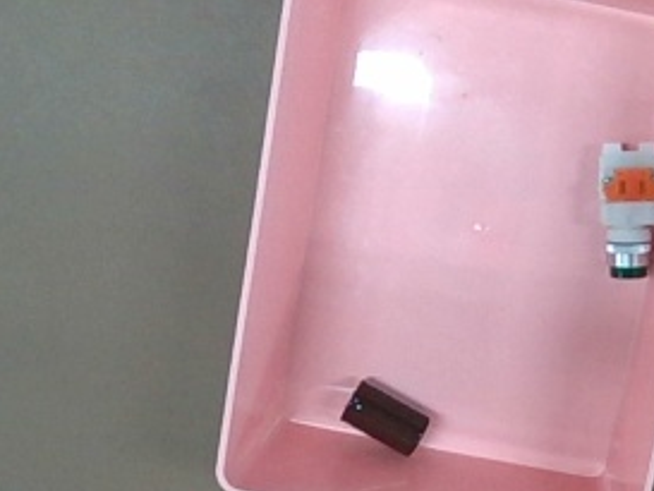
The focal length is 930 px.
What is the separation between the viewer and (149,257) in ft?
2.065

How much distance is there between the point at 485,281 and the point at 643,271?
10.1 centimetres

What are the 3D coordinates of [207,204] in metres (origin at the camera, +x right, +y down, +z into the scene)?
(-0.073, -0.025, 0.618)

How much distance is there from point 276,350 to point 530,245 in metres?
0.172

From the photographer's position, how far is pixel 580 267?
0.575m

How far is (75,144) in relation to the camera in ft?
2.059

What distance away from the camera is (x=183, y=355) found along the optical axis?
63.5 centimetres

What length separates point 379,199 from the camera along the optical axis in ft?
1.945

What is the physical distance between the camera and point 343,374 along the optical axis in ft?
2.013

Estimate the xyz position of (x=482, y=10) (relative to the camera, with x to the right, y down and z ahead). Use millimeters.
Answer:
(95, -144, 565)

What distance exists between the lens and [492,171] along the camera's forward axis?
577 millimetres

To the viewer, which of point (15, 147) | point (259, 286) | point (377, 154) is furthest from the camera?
point (15, 147)

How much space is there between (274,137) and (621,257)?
8.57 inches

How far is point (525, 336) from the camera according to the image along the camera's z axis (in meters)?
0.587

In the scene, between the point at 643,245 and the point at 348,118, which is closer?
the point at 643,245

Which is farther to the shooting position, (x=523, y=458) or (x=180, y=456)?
(x=180, y=456)

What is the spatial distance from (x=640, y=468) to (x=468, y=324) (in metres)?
0.145
